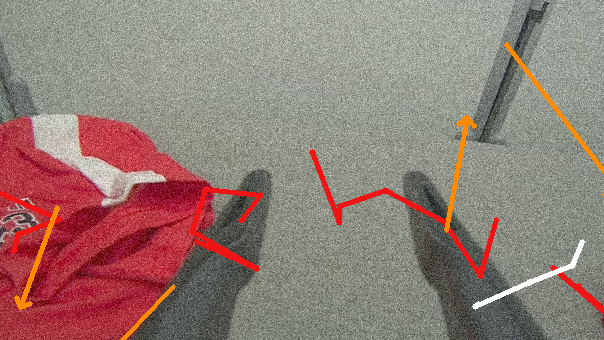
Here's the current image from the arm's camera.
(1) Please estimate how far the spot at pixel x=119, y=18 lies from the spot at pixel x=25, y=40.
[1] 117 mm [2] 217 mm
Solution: 2
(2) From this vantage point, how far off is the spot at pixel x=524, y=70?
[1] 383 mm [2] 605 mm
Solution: 2
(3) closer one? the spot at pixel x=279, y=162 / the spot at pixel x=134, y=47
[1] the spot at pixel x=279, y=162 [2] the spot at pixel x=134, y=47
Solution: 1
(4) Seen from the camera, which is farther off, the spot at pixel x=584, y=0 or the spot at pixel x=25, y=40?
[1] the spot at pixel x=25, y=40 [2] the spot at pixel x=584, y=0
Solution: 1
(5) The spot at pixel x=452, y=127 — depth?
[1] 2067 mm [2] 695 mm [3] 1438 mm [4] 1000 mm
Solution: 2
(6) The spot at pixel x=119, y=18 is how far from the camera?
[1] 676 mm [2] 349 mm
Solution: 1
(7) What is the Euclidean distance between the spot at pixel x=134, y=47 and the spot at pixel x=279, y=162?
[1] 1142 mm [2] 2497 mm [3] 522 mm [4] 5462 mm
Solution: 3
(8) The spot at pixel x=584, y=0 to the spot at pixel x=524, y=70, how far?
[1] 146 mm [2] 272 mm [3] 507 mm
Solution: 1
